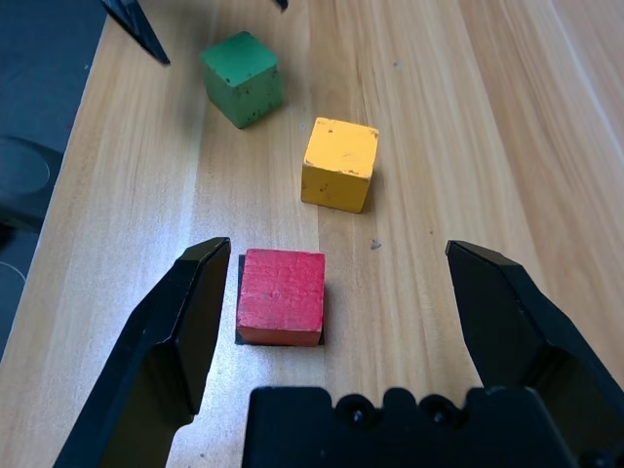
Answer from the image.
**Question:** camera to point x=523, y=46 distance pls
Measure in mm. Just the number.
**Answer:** 317

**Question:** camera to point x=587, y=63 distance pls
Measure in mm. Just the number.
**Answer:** 308

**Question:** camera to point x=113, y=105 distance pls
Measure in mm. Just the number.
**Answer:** 275

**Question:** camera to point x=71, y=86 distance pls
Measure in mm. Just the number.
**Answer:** 1258

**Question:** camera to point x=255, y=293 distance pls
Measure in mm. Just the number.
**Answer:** 186

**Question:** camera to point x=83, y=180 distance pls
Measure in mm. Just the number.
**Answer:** 246

